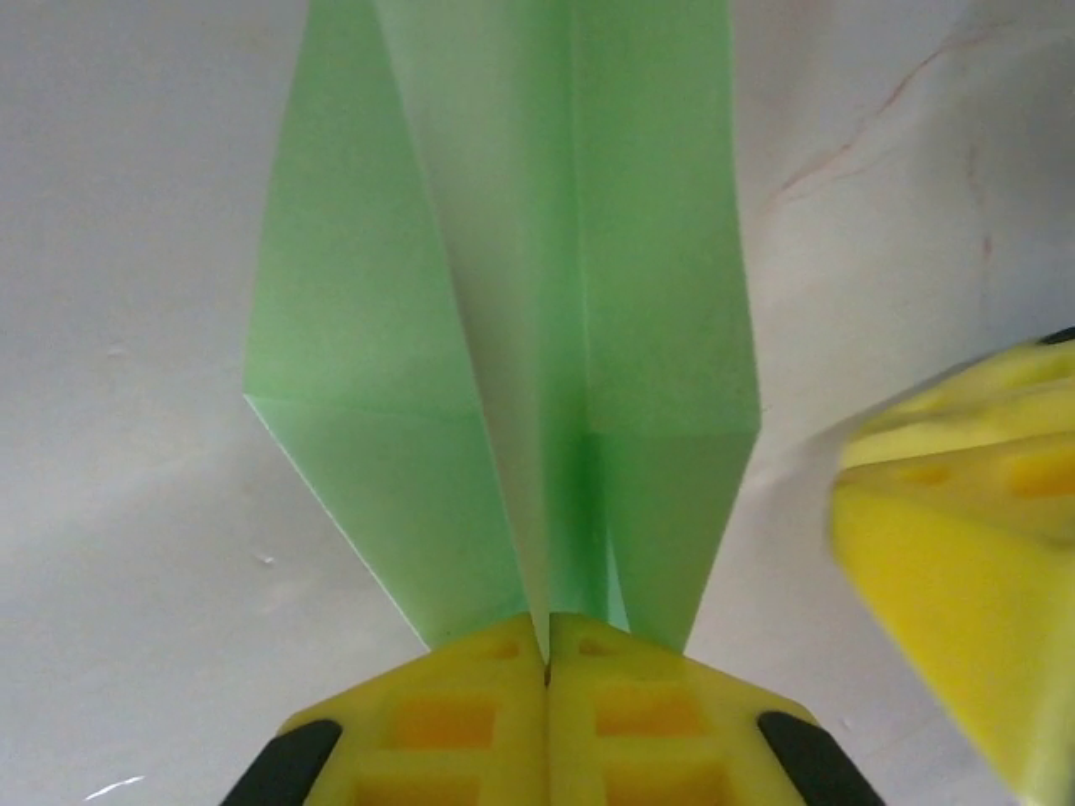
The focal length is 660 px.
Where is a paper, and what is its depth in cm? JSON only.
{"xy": [501, 360], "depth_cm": 9.9}
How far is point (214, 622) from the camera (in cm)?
10.0
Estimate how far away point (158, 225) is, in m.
0.083
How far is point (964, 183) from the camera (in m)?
0.112
